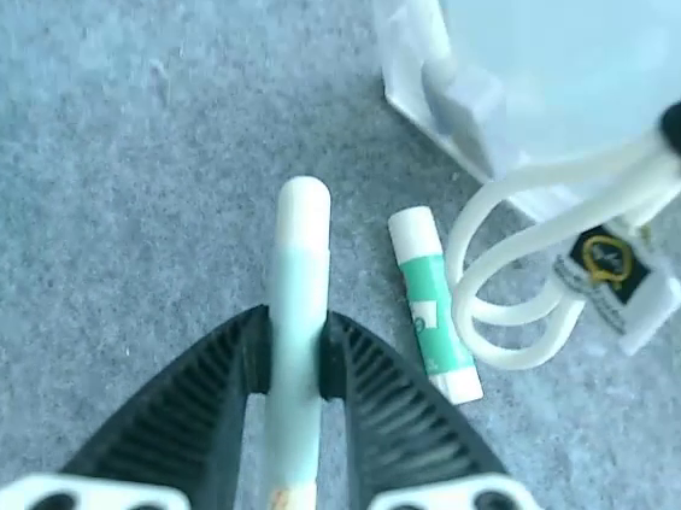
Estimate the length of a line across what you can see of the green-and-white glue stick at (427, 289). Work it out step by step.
Physical size ≈ 8.2 cm
Edges: (405, 209), (460, 402)
Size in the image = √((460 − 405)² + (402 − 209)²) = 201 px
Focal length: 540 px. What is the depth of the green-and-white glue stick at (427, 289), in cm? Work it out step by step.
Distance = focal length × physical size / size in the image = 540 × 8.2 / 201 = 22.0 cm
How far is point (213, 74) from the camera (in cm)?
26.2
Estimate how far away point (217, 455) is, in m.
0.085
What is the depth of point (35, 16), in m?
0.254
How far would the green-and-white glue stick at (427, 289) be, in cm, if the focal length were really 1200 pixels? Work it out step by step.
Distance = focal length × physical size / size in the image = 1200 × 8.2 / 201 = 49.0 cm
